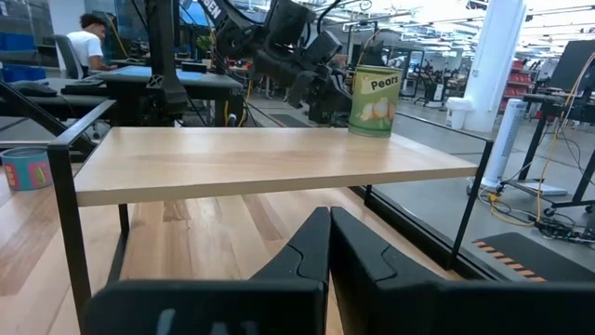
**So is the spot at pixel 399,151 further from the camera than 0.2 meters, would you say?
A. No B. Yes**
B

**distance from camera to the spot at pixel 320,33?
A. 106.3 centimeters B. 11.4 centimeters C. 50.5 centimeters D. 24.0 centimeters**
C

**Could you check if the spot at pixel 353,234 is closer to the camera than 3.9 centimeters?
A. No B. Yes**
A

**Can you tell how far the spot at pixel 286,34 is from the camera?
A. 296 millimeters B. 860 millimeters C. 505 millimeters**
C

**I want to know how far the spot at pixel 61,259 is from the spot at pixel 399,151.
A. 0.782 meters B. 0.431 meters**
B

